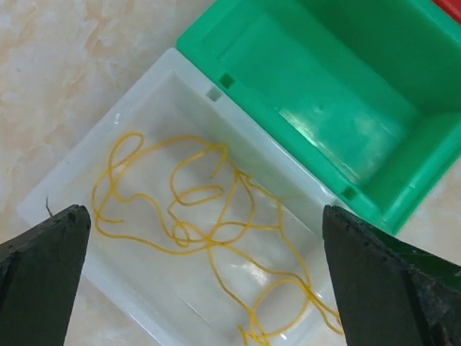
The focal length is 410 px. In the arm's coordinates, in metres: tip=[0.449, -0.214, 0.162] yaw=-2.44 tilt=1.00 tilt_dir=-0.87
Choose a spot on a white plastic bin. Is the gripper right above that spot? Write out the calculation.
White plastic bin: at (160, 286)
Where the gripper would land: (206, 216)
Offset right in the picture ~ -0.031 m
Offset up in the picture ~ -0.048 m
Picture right, in the arm's axes = (cos(yaw), sin(yaw)) = (cos(-2.44), sin(-2.44)) = (-0.764, -0.645)
Picture up, in the arm's axes = (-sin(yaw), cos(yaw)) = (0.645, -0.764)
Move = offset right * picture right + offset up * picture up = -0.031 * (-0.764, -0.645) + (-0.048) * (0.645, -0.764) = (-0.007, 0.057) m
Goal = tip + move = (0.449, -0.214) + (-0.007, 0.057) = (0.442, -0.157) m
Distance to move = sqrt((-0.007)**2 + 0.057**2) = 0.057 m
Lined up (within 0.02 m)? 0.057 >= 0.02, so no
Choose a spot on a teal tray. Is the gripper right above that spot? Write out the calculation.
Teal tray: at (334, 52)
Where the gripper would land: (206, 216)
Offset right in the picture ~ 0.096 m
Offset up in the picture ~ 0.122 m
Picture right, in the arm's axes = (cos(yaw), sin(yaw)) = (cos(-2.44), sin(-2.44)) = (-0.764, -0.645)
Picture up, in the arm's axes = (-sin(yaw), cos(yaw)) = (0.645, -0.764)
Move = offset right * picture right + offset up * picture up = 0.096 * (-0.764, -0.645) + 0.122 * (0.645, -0.764) = (0.005, -0.155) m
Goal = tip + move = (0.449, -0.214) + (0.005, -0.155) = (0.454, -0.369) m
Distance to move = sqrt(0.005**2 + (-0.155)**2) = 0.155 m
Lined up (within 0.02 m)? 0.155 >= 0.02, so no
